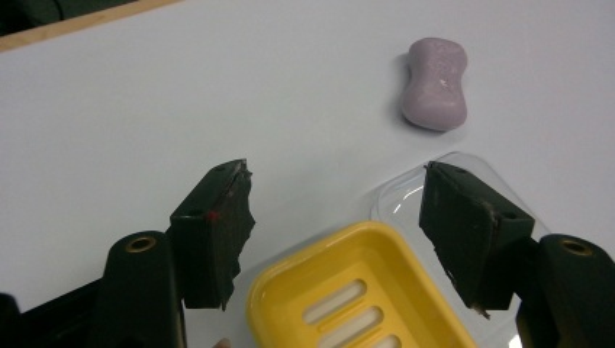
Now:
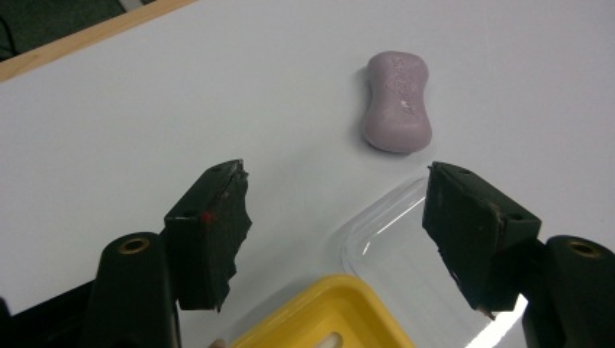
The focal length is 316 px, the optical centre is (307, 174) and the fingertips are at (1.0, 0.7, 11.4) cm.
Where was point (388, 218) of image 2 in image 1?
[413, 186]
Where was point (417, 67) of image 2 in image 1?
[457, 53]
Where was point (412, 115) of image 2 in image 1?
[450, 93]
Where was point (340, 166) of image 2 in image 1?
[375, 136]
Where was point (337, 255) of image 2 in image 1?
[366, 211]
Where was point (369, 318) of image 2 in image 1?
[394, 264]
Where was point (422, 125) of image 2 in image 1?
[459, 104]
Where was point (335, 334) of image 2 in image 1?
[359, 281]
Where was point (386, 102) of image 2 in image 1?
[426, 80]
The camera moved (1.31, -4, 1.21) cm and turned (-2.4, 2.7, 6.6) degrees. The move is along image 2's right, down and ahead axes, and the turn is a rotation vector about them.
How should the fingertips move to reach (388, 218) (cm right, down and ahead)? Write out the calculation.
In image 1: (413, 186)
Lens distortion: small
Corrected for the turn = (413, 186) rotated by (2.4, -2.7, -6.6) degrees = (397, 161)
Parallax in y = 161 − 218 = -57 px
Pixels from centre = 161 − 174 = -13 px
Depth = (focal length × move down − pixels from centre × move ahead) / parallax = (316 × (-4) − (-13) × 1.21) / (-57) = (-1264 − (-15.73)) / (-57) = -1248.27 / (-57) = 21.9 cm
Right of the camera = (x − centre x) × depth / focal length = (388 − 307) × 21.9 / 316 = 5.6 cm
Down from the camera = (y − centre y) × depth / focal length = (218 − 174) × 21.9 / 316 = 3.0 cm
From the fingertips = (right, down, depth) − fingertips = (5.6, 3.0, 21.9) − (1.0, 0.7, 11.4) = (4.6, 2.3, 10.5) cm
Would the fingertips close on that exact spot? no
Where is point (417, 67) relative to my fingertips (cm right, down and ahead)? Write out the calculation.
In image 1: (457, 53)
Lens distortion: small
Corrected for the turn = (457, 53) rotated by (2.4, -2.7, -6.6) degrees = (426, 25)
Parallax in y = 25 − 67 = -42 px
Pixels from centre = 25 − 174 = -149 px
Depth = (focal length × move down − pixels from centre × move ahead) / parallax = (316 × (-4) − (-149) × 1.21) / (-42) = (-1264 − (-180.29)) / (-42) = -1083.71 / (-42) = 25.8 cm
Right of the camera = (x − centre x) × depth / focal length = (417 − 307) × 25.8 / 316 = 9.0 cm
Down from the camera = (y − centre y) × depth / focal length = (67 − 174) × 25.8 / 316 = -8.7 cm
From the fingertips = (right, down, depth) − fingertips = (9.0, -8.7, 25.8) − (1.0, 0.7, 11.4) = (8.0, -9.4, 14.4) cm
Would the fingertips close on that exact spot? no
